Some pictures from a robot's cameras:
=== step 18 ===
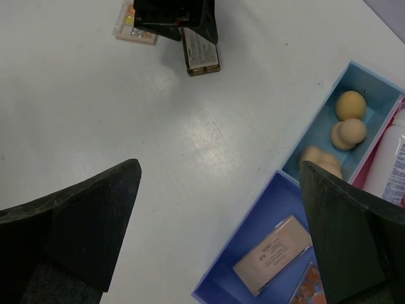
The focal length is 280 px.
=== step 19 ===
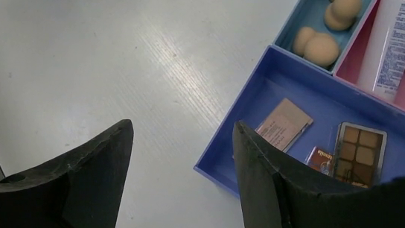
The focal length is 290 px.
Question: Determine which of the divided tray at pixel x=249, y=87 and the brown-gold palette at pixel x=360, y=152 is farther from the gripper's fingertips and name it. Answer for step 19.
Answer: brown-gold palette

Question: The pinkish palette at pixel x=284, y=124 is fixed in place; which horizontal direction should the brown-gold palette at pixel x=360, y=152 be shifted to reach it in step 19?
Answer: left

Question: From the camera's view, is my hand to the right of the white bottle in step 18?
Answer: No.

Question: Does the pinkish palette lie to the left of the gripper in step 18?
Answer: No.

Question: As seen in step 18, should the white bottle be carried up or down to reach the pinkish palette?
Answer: down

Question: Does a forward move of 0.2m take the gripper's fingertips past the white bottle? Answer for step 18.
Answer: Yes.

